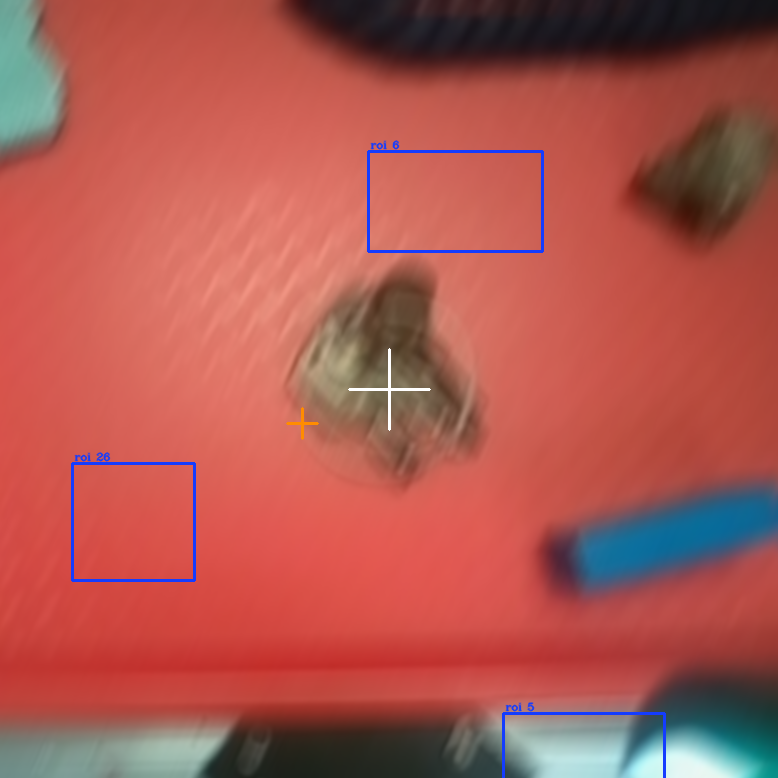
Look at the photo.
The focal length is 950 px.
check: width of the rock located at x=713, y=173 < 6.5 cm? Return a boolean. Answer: true
